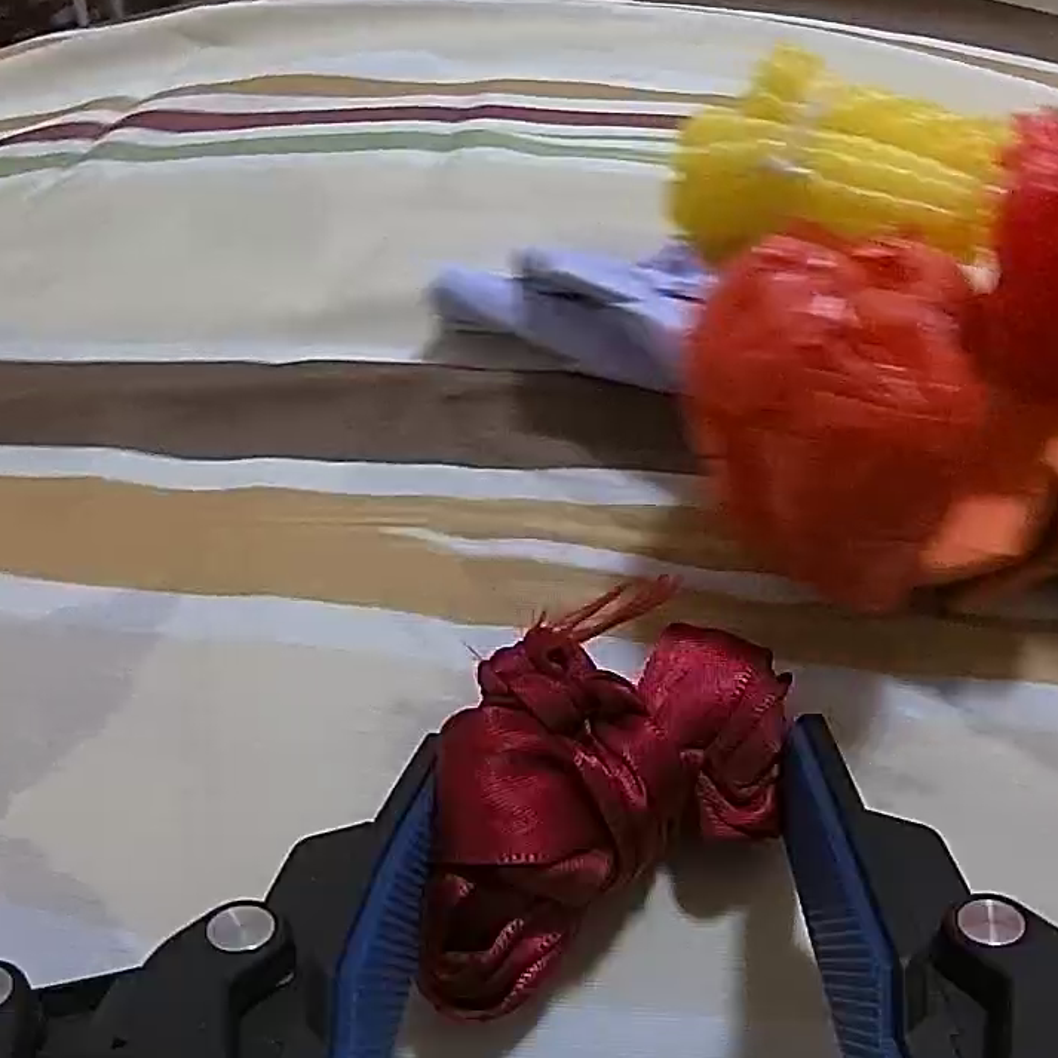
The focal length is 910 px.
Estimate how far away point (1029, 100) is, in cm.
29.9
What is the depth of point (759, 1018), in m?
0.106
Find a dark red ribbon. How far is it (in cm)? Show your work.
Pixel: (595, 793)
Opposite edges: (482, 660), (635, 879)
Size in pixels = sqrt((635 - 482)^2 + (879 - 660)^2) = 267 px
Real size ≈ 3.4 cm
Depth = focal length * real size / size in pixels = 910 * 3.4 / 267 = 11.6 cm
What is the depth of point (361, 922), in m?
0.078
